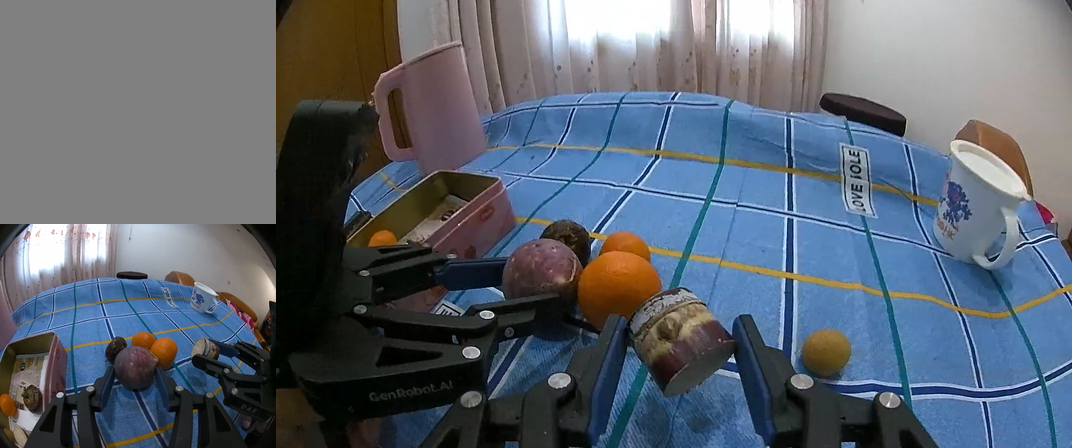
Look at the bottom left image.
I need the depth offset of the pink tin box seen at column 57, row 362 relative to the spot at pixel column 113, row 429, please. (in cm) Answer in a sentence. Relative to the spot at pixel column 113, row 429, the pink tin box seen at column 57, row 362 is further back by 2 cm.
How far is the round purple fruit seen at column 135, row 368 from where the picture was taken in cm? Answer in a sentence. Seen from the camera, the round purple fruit seen at column 135, row 368 lies at a depth of 10 cm.
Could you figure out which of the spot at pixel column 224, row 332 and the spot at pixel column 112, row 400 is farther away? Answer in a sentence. For the spot at pixel column 224, row 332 versus the spot at pixel column 112, row 400, the deeper object is the spot at pixel column 224, row 332.
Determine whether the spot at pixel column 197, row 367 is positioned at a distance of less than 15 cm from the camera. Yep.
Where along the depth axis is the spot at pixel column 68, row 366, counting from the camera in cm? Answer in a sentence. Seen from the camera, the spot at pixel column 68, row 366 lies at a depth of 14 cm.
